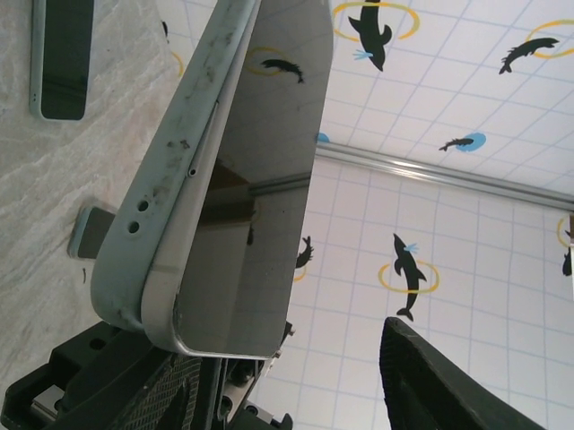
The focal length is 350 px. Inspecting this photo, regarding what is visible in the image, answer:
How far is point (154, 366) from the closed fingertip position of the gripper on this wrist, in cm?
3.9

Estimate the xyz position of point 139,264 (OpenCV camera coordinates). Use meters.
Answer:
(-0.028, 0.009, 0.068)

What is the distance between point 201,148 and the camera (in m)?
0.075

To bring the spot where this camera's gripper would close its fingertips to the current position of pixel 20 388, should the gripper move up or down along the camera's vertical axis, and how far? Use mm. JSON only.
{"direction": "down", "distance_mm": 30}

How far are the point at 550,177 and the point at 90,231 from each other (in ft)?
3.033

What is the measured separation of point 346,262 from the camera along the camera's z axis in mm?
772

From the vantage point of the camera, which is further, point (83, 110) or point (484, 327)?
point (484, 327)

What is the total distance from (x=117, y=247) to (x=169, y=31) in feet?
2.149

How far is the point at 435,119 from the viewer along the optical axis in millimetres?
688

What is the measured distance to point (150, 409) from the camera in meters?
0.063

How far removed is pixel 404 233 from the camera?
803mm

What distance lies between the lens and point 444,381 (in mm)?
61

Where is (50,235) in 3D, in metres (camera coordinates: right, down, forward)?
(-0.274, 0.021, 0.405)

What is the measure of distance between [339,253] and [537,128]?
1.477 ft

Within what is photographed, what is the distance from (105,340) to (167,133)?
125 millimetres

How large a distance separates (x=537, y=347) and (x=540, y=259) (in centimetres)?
19.8

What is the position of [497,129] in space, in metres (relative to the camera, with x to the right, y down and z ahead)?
(0.411, -0.170, 0.678)

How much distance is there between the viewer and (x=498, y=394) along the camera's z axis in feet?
2.321

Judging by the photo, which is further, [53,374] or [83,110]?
[83,110]

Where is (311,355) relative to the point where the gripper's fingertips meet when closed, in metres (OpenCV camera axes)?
(0.050, 0.246, 0.609)

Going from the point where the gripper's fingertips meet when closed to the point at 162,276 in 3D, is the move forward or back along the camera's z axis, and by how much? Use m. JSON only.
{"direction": "back", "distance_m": 0.029}

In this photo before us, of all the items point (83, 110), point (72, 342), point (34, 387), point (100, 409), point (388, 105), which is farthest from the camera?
point (388, 105)

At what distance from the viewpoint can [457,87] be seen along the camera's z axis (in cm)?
60.1

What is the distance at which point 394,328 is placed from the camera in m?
0.084

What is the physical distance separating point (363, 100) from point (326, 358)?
51.6 centimetres

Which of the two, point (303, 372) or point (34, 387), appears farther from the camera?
point (303, 372)

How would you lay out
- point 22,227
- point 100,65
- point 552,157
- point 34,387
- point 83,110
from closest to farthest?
point 34,387 < point 22,227 < point 83,110 < point 100,65 < point 552,157
